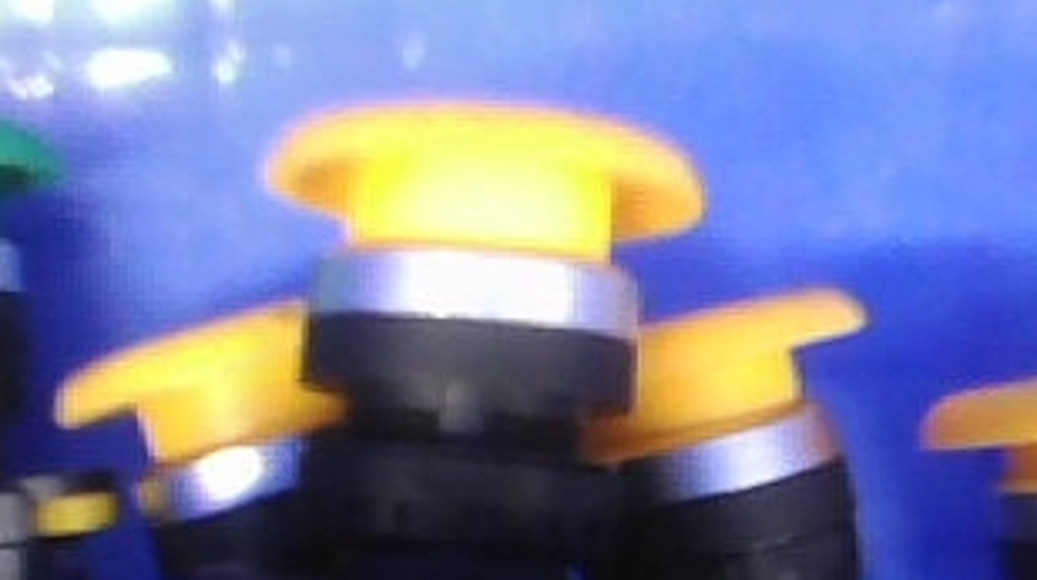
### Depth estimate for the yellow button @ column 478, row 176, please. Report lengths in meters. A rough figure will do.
0.14 meters

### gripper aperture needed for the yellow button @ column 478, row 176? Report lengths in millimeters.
12 millimeters

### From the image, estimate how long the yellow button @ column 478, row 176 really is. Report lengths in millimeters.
37 millimeters

